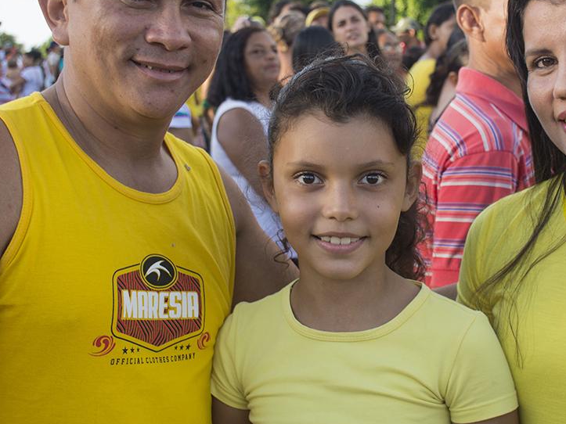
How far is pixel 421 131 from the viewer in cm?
256

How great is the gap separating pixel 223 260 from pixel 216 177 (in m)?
0.31

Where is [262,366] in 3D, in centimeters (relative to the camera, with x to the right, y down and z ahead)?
(-6, 44, 213)

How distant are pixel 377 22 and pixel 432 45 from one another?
3215mm

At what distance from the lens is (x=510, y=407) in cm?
194

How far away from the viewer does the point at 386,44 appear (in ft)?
33.4

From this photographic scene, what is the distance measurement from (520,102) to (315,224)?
5.06 feet

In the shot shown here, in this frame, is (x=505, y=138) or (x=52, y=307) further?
(x=505, y=138)

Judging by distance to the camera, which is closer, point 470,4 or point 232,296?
point 232,296

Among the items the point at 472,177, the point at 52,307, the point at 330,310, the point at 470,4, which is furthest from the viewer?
the point at 470,4

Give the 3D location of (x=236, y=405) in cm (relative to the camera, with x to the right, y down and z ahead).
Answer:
(-13, 57, 219)

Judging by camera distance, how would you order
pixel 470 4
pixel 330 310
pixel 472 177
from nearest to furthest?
pixel 330 310 → pixel 472 177 → pixel 470 4

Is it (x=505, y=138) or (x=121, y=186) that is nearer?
(x=121, y=186)

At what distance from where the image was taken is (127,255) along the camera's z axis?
1.95m

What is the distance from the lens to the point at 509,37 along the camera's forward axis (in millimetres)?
2220

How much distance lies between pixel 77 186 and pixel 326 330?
798mm

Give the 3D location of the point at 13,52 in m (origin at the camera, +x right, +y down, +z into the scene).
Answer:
(-8.21, -4.92, 22.98)

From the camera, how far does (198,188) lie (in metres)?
2.34

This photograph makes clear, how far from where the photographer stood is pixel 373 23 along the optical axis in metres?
10.9

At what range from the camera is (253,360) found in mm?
2151

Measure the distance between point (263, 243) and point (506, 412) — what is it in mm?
1010

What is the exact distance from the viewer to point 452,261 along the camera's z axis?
118 inches

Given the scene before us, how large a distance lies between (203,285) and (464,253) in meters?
0.83
